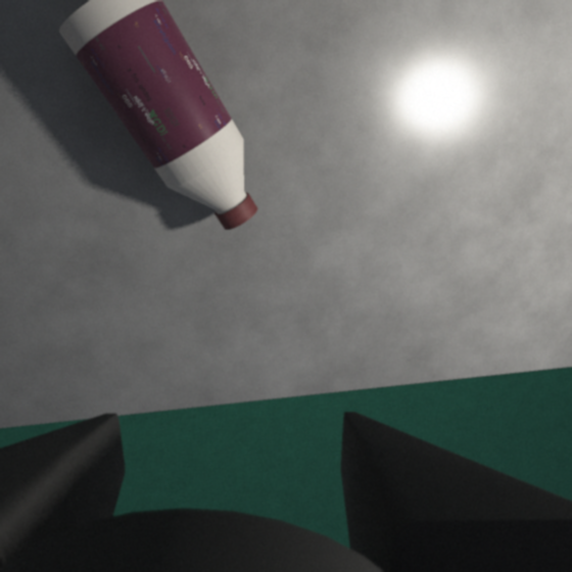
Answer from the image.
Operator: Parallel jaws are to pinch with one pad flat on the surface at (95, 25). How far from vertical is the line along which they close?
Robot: 18 deg
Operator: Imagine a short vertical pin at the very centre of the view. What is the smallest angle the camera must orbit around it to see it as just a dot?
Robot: 26 deg
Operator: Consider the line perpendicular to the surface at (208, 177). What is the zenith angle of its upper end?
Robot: 31 deg
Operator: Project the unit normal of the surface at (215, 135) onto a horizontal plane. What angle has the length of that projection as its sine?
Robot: 30 deg
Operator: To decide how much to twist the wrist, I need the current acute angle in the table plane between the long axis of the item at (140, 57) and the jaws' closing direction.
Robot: 60 deg
